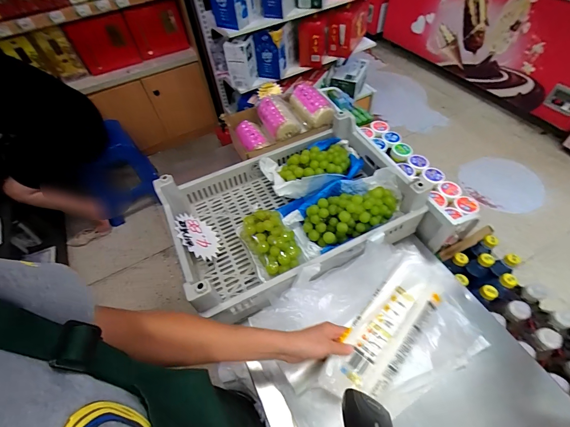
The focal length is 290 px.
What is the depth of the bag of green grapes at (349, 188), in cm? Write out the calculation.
Opposite edges: (295, 238), (396, 177)
Actual size ≈ 28.8 cm
Apparent size = sqrt((396 - 295)^2 + (238 - 177)^2) = 118 px
Distance = focal length * actual size / apparent size = 290 * 28.8 / 118 = 70.8 cm
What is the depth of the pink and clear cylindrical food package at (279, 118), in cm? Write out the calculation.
Opposite edges: (262, 98), (291, 137)
Actual size ≈ 14.7 cm
Apparent size = sqrt((291 - 262)^2 + (137 - 98)^2) = 49 px
Distance = focal length * actual size / apparent size = 290 * 14.7 / 49 = 87.0 cm
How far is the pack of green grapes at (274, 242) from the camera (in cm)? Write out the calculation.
Opposite edges: (250, 213), (292, 269)
Actual size ≈ 16.3 cm
Apparent size = sqrt((292 - 250)^2 + (269 - 213)^2) = 70 px
Distance = focal length * actual size / apparent size = 290 * 16.3 / 70 = 67.5 cm
